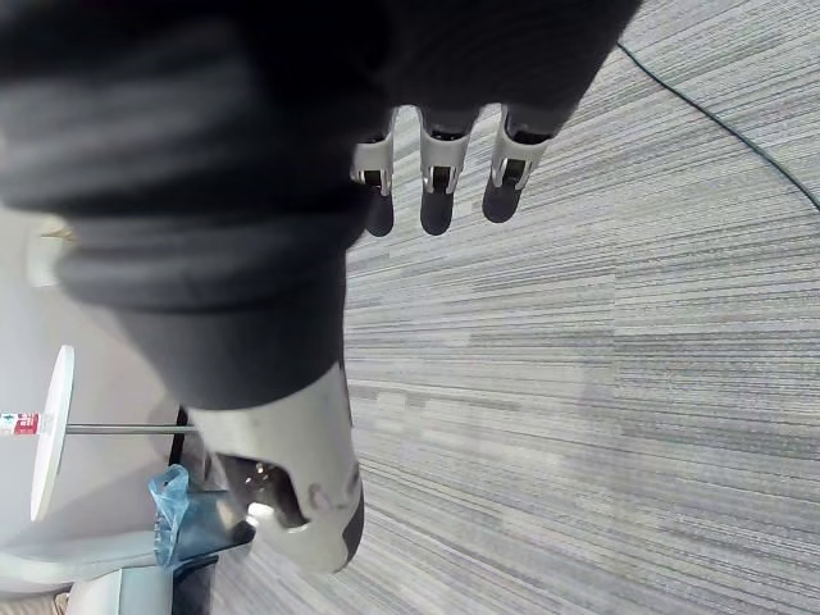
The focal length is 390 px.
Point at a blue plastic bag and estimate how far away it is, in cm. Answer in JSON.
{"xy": [169, 487], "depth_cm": 122.0}
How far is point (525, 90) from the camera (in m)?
0.06
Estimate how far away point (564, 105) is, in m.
0.07
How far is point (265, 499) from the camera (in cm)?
6.1
